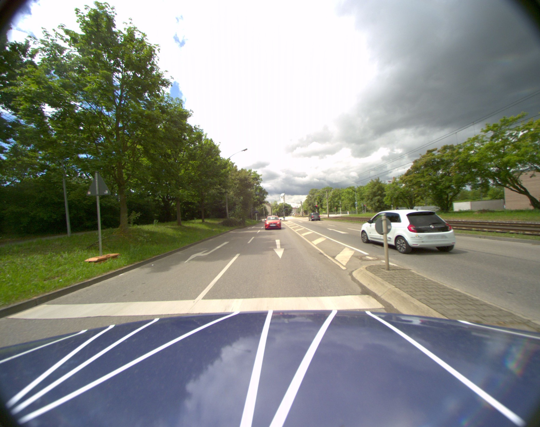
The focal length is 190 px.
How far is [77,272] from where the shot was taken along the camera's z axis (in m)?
5.46

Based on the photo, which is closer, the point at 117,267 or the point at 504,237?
the point at 117,267

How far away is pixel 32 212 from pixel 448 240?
20.2 m

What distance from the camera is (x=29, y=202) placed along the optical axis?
11.8 m

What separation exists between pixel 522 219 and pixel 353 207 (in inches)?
2078

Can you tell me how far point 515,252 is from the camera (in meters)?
6.50

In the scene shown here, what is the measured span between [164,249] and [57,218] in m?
8.67

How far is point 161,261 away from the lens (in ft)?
24.8

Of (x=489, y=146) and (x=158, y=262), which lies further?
(x=489, y=146)

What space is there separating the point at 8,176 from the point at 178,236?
14697 mm

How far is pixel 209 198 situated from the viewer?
23.8 metres

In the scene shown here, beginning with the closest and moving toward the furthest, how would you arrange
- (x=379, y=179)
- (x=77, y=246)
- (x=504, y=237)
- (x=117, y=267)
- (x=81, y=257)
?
(x=117, y=267)
(x=81, y=257)
(x=77, y=246)
(x=504, y=237)
(x=379, y=179)

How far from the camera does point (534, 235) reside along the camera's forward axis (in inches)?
385

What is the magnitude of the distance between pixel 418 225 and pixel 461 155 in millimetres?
21571

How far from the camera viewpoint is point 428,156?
2412cm

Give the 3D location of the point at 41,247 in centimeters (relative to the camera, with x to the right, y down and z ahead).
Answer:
(-918, 126, 759)

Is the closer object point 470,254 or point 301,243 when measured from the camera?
point 470,254

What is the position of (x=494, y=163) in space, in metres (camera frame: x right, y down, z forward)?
(20.02, -4.66, 16.99)

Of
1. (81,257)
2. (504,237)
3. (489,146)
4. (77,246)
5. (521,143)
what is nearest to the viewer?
(81,257)

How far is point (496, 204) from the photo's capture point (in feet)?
110

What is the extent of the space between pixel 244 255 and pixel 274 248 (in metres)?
1.85

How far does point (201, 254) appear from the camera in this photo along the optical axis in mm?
8721

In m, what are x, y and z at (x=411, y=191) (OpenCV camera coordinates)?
(20.74, -3.58, 27.94)
